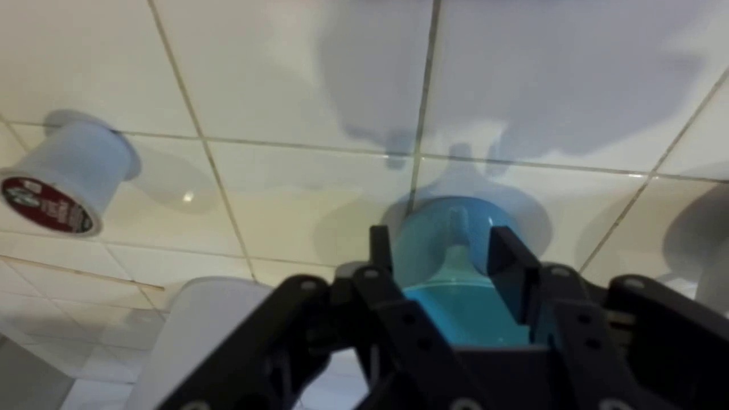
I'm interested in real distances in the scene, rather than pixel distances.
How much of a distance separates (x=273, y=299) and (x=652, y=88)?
0.542 ft

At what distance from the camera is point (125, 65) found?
0.621 ft

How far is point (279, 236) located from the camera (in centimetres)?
27.5

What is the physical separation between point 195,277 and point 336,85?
220 millimetres

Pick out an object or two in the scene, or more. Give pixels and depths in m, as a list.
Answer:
- small white pod (82, 159): 0.202 m

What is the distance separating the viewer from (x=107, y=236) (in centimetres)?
30.1

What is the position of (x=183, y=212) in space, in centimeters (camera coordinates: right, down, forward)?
(-11.7, 0.4, 26.7)

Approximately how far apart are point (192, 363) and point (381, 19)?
0.799ft

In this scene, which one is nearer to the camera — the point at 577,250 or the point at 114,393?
the point at 577,250

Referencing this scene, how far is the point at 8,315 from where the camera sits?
0.445 m

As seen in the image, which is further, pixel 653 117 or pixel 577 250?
pixel 577 250

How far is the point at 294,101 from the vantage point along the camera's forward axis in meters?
0.193

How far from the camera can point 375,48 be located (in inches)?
6.61

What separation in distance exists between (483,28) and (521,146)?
0.062m

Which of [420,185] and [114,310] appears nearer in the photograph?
[420,185]

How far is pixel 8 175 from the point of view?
0.186 meters

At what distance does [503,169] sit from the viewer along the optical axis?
0.208m

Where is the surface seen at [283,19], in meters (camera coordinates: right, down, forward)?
(-0.032, -0.073, 0.163)
